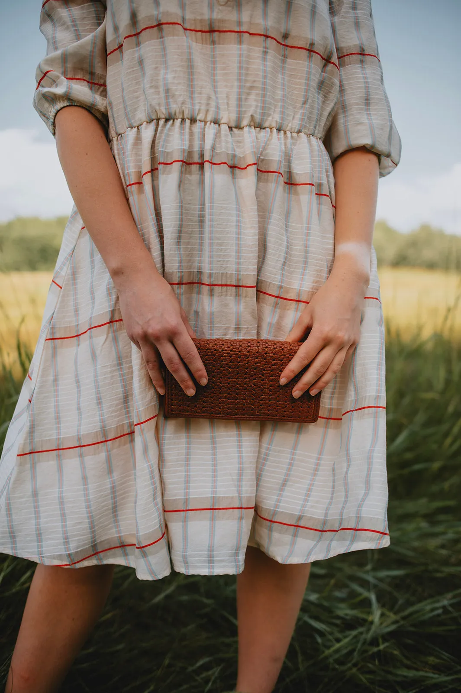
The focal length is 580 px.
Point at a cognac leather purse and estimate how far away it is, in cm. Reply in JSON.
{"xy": [242, 383], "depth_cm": 73.0}
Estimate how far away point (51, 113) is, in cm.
74.3
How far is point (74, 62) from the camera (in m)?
0.741
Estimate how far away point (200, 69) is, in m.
0.728
